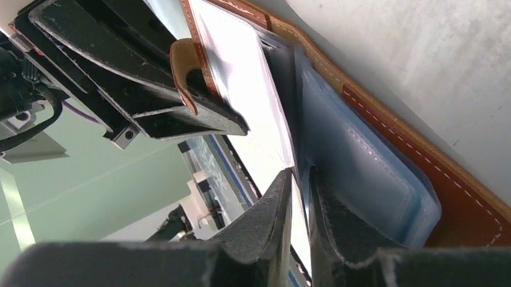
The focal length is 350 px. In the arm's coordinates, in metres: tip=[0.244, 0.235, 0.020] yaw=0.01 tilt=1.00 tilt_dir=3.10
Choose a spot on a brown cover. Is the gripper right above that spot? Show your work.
Brown cover: at (479, 223)
Going straight down, the gripper lands at: (323, 164)
Offset right in the picture: about 0.062 m
Offset up in the picture: about 0.047 m, after correcting for the viewing angle (in raw pixels, the point is below the landing spot)
Picture right, in the arm's axes = (cos(yaw), sin(yaw)) = (cos(0.01), sin(0.01)) = (1.000, 0.010)
Picture up, in the arm's axes = (-sin(yaw), cos(yaw)) = (-0.010, 1.000)
Move = offset right * picture right + offset up * picture up = 0.062 * (1.000, 0.010) + 0.047 * (-0.010, 1.000) = (0.062, 0.048) m
Target = tip + move = (0.244, 0.235) + (0.062, 0.048) = (0.306, 0.283) m
Length of the move = sqrt(0.062^2 + 0.048^2) = 0.078 m
Lined up (within 0.02 m)? 0.078 >= 0.02, so no
